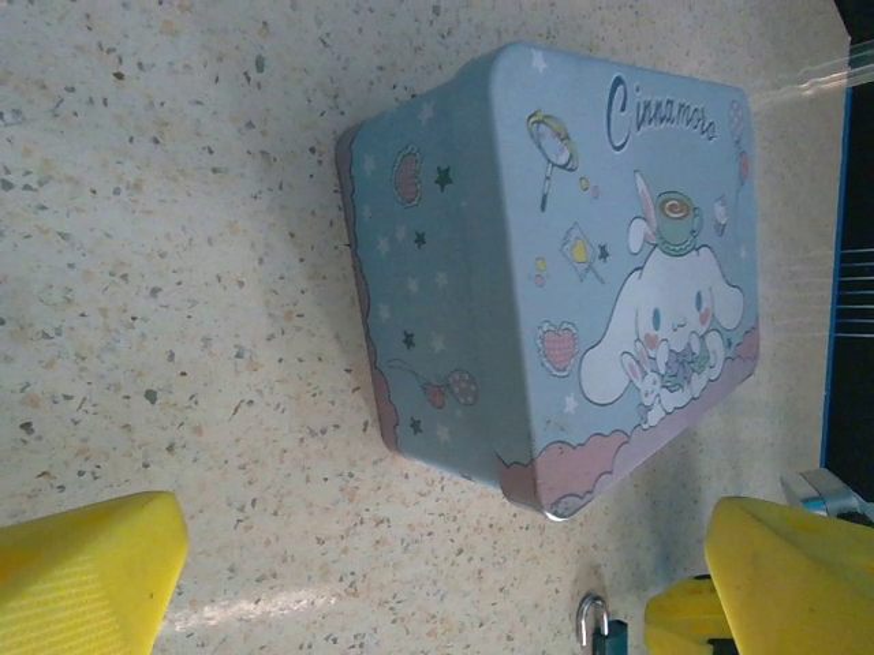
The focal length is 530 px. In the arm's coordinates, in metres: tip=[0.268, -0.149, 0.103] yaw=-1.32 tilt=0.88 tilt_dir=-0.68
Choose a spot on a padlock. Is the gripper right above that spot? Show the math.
Padlock: pixel (597, 621)
Spot straight below the gripper: (233, 439)
Gap right in the image ≈ 0.206 m
Gap up in the image ≈ -0.133 m
Image right, in the arm's axes = (cos(yaw), sin(yaw)) = (cos(-1.32), sin(-1.32)) = (0.248, -0.969)
Image up, in the arm's axes = (-sin(yaw), cos(yaw)) = (0.969, 0.248)
Move = gap right × image right + gap up × image up = 0.206 × (0.248, -0.969) + (-0.133) × (0.969, 0.248) = (-0.078, -0.233) m
Goal = tip + move = (0.268, -0.149) + (-0.078, -0.233) = (0.190, -0.382) m
Distance to move = √((-0.078)² + (-0.233)²) = 0.246 m
Lined up (within 0.02 m)? 0.246 ≥ 0.02, so no
